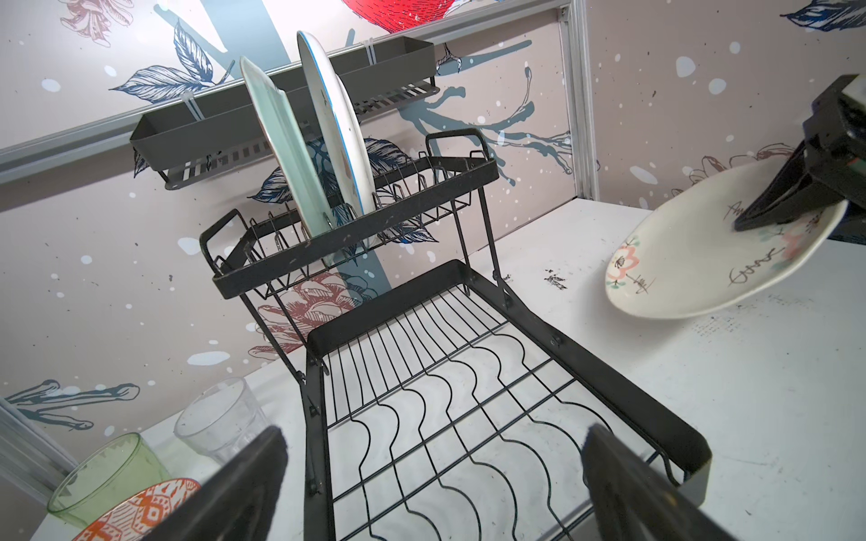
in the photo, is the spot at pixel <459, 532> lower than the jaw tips yes
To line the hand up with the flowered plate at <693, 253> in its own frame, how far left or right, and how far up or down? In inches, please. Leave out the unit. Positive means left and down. (-11.0, 1.8)
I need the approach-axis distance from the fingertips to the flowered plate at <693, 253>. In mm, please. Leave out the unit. 226
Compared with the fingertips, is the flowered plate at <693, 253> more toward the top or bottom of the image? top
